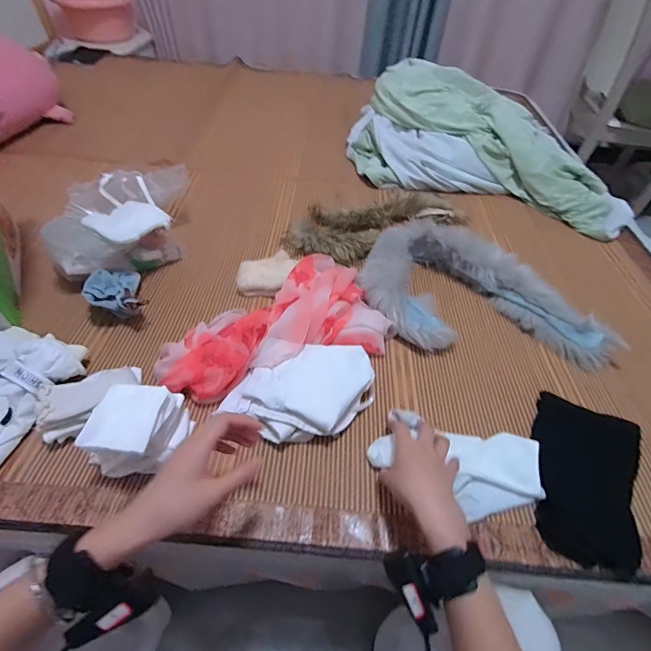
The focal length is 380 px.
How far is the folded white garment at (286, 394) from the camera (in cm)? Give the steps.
Edge pixels: (217, 411), (362, 348)
Physical size ≈ 23.3 cm
Size in the image = √((362 - 217)² + (411 - 348)²) = 158 px
Depth = focal length · physical size / size in the image = 380 · 23.3 / 158 = 56.0 cm
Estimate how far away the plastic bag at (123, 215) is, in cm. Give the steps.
Edge pixels: (42, 227), (182, 196)
Physical size ≈ 29.0 cm
Size in the image = √((182 - 42)² + (227 - 196)²) = 143 px
Depth = focal length · physical size / size in the image = 380 · 29.0 / 143 = 77.1 cm
